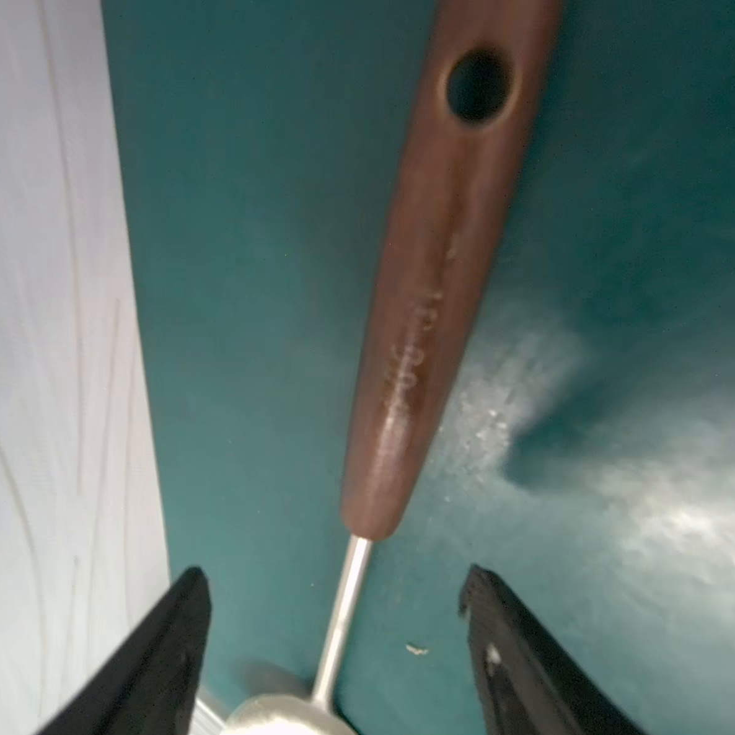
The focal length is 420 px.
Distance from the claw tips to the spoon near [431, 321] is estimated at 62 millimeters.
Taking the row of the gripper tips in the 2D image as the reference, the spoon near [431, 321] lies above it.
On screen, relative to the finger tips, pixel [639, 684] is lower.
